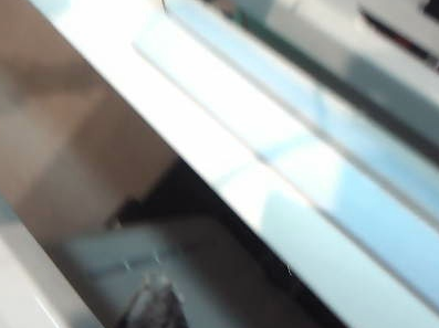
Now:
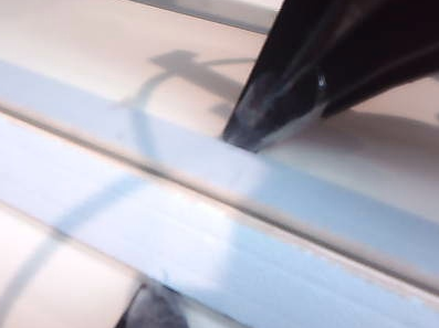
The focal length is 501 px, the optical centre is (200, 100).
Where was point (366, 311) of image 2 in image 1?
out of view
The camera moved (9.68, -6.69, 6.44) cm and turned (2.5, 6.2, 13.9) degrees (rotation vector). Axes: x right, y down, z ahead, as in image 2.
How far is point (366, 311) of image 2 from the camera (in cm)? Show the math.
Same point in image 1: out of view, so can't triangulate
Depth by eye: about 8.8 cm
